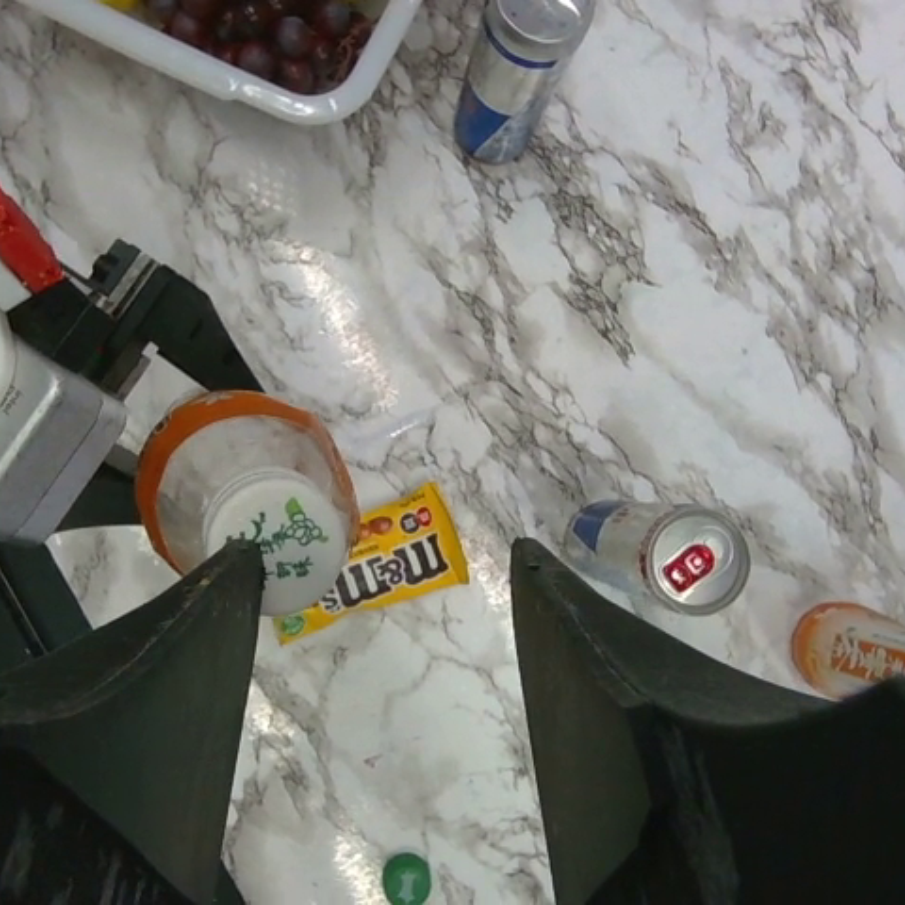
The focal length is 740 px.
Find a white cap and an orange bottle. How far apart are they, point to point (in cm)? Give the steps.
White cap: pixel (272, 508), depth ≈ 17.8 cm
Orange bottle: pixel (847, 645), depth ≈ 42.8 cm
Offset across the image ≈ 30.3 cm
Depth offset = 42.8 − 17.8 = 25.0 cm
Distance = √(offset across the image² + depth offset²) = √(30.3² + 25.0²) = 39.3 cm
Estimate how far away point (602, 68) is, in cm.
49.1
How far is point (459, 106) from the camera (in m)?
0.451
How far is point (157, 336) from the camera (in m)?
0.235
